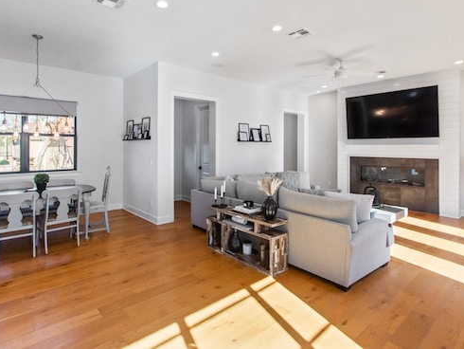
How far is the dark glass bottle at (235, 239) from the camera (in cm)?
369.1
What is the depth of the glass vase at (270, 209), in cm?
319.3
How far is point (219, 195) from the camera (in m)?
3.957
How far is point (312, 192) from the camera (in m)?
3.682
